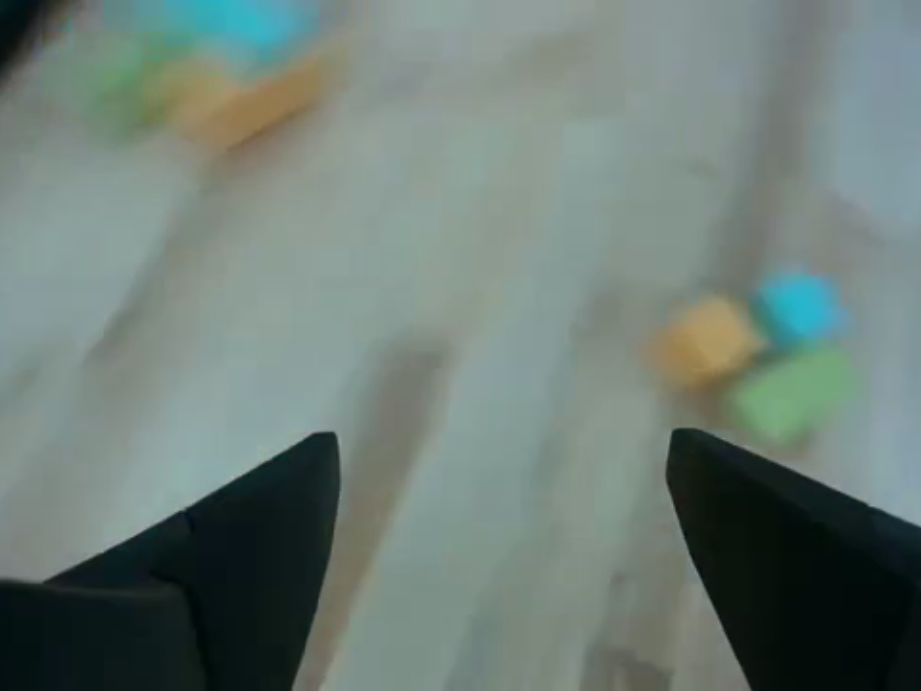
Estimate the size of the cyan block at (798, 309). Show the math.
Actual size ~ 3.3 cm
Endpoints: (785, 274), (811, 342)
Apparent size = sqrt((811 - 785)**2 + (342 - 274)**2) = 73 px
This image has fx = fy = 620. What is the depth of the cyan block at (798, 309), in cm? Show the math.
Distance from the camera = focal length * actual size / apparent size = 620 * 3.3 / 73 = 28.0 cm
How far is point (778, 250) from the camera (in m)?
0.318
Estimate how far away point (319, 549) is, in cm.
9.3
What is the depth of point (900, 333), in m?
0.319
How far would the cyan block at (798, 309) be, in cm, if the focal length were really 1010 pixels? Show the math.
Distance from the camera = focal length * actual size / apparent size = 1010 * 3.3 / 73 = 45.7 cm
